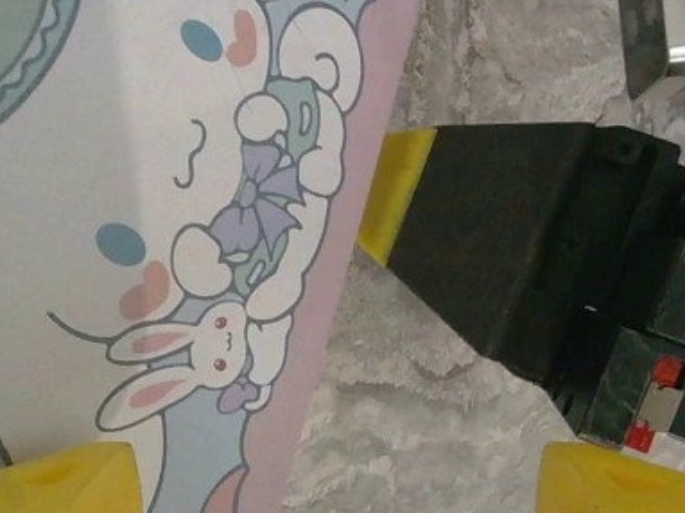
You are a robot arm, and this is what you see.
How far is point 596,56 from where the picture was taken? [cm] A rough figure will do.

~38 centimeters

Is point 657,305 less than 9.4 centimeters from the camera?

nope

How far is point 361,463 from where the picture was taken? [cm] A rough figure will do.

~25 centimeters

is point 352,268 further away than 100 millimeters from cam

yep

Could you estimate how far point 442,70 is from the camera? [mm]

~280 millimeters

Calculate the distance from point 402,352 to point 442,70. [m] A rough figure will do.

~0.11 meters

